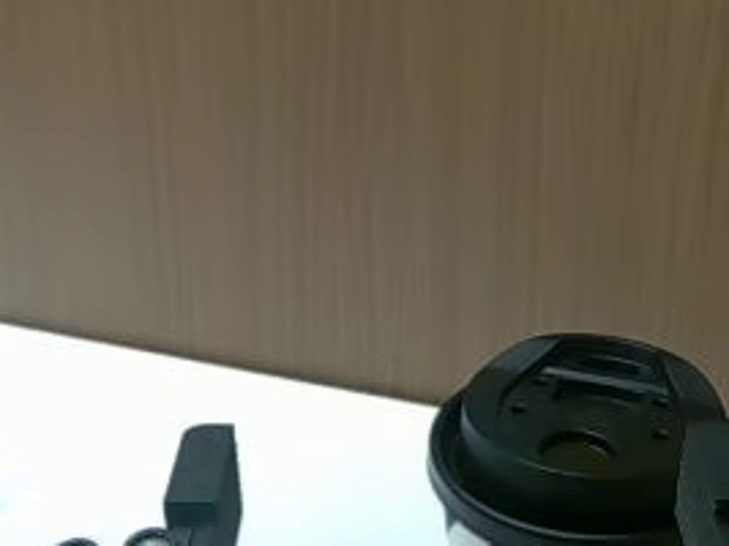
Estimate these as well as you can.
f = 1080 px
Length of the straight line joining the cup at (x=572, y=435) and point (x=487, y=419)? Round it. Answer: 2 centimeters.
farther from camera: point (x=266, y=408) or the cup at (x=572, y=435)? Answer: Point (x=266, y=408).
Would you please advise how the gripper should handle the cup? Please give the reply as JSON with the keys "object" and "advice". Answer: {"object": "cup", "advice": "Grip it gently around the body below the lid, keep it upright, and move slowly in case there is liquid inside."}
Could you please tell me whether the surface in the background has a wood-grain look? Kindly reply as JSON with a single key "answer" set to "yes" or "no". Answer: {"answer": "yes"}
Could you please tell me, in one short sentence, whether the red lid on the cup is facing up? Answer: The lid is facing up, but it is black rather than red.
